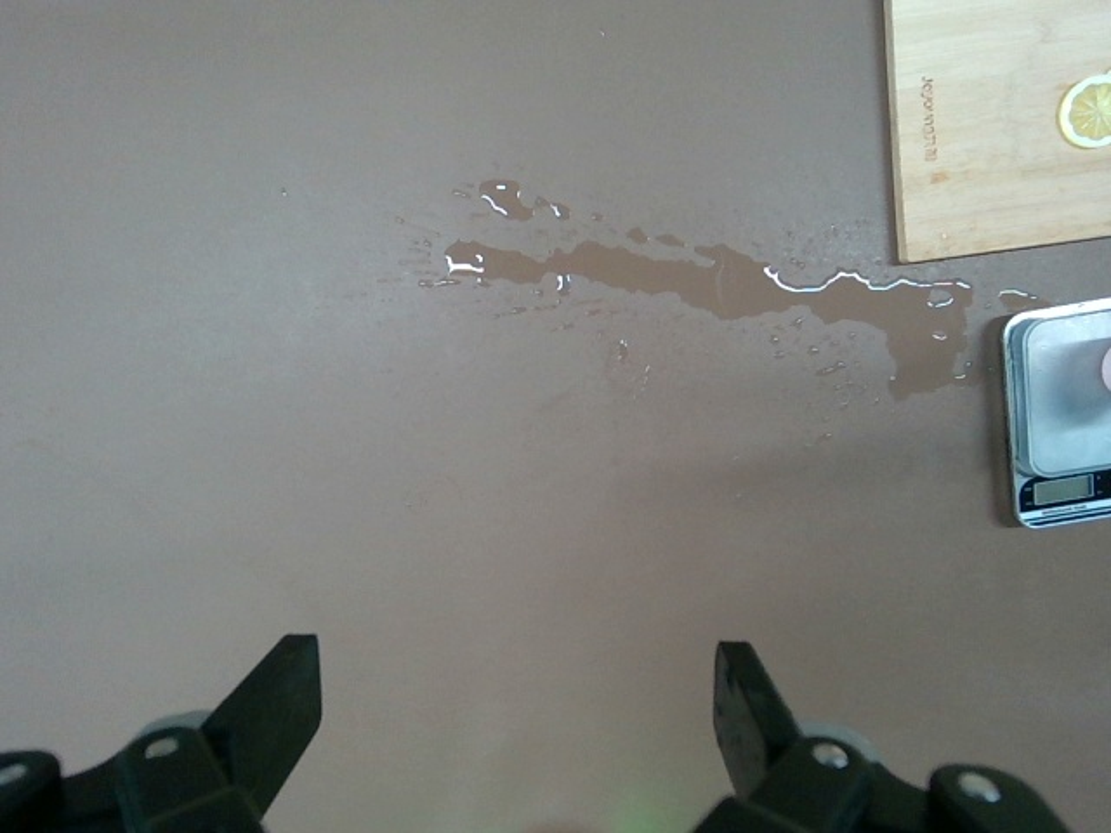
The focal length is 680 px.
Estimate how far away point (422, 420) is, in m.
0.635
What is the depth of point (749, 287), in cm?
61.4
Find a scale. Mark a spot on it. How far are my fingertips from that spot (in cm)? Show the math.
Where the fingertips would meet: at (518, 678), depth ~ 16.4 cm
Scale: at (1059, 346), depth ~ 58.3 cm
Forward = object depth - fingertip depth = 58.3 - 16.4 = 41.9 cm
Right of the fingertips ~ 44.7 cm
Down from the fingertips ~ -13.0 cm
Straight-line distance = sqrt(forward**2 + right**2 + down**2) = sqrt(41.9**2 + 44.7**2 + (-13.0)**2) = 62.6 cm
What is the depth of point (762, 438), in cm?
63.6
